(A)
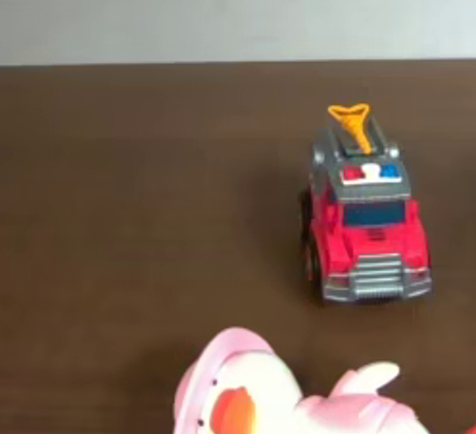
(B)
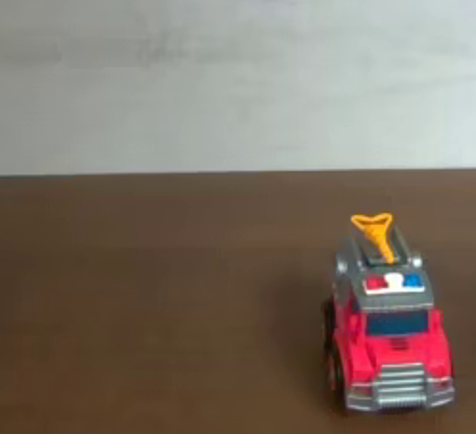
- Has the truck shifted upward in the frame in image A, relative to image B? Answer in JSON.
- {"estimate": "yes"}
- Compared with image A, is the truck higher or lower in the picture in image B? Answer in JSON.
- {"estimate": "lower"}
